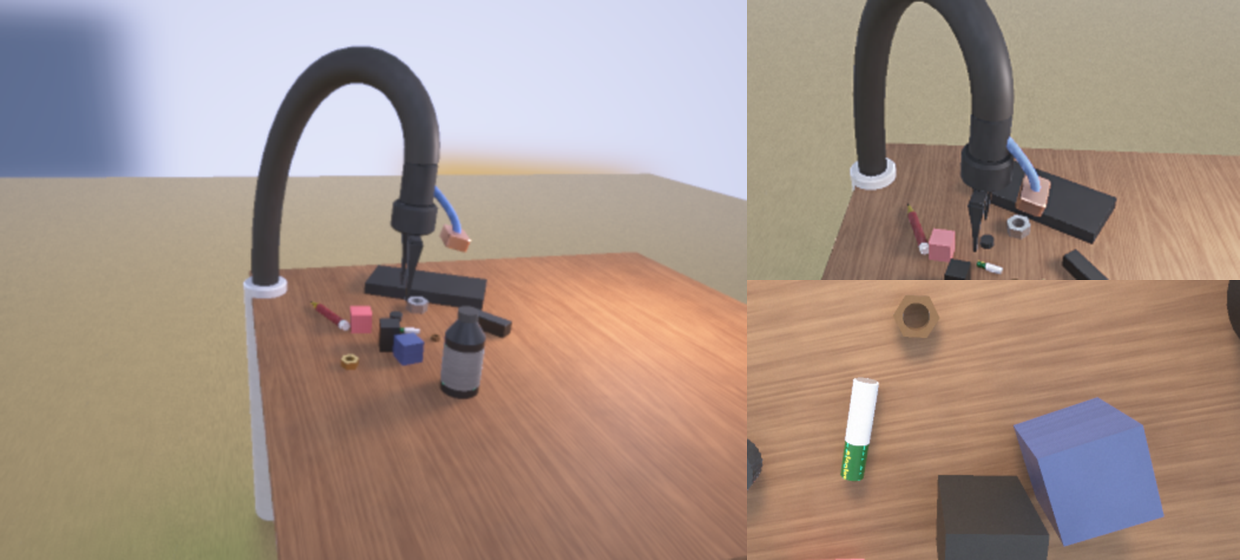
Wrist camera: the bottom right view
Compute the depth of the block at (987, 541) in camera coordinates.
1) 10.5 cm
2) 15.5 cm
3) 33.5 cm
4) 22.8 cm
2
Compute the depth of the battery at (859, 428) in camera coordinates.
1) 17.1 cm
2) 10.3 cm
1
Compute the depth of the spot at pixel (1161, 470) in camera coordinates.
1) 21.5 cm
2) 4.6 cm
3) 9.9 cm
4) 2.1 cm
1
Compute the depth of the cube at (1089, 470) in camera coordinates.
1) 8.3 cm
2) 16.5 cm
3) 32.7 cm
2
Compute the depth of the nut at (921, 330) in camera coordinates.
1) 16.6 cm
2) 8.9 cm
1
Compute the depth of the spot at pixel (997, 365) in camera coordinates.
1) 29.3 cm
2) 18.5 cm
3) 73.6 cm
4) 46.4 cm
2
